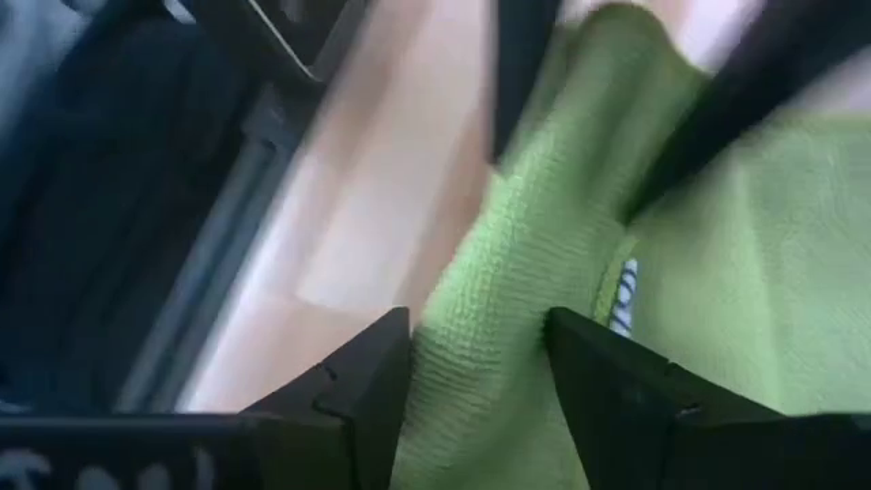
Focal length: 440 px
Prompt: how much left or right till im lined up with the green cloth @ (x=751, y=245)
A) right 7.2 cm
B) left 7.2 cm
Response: A

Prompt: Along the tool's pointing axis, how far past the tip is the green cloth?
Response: 1.2 cm

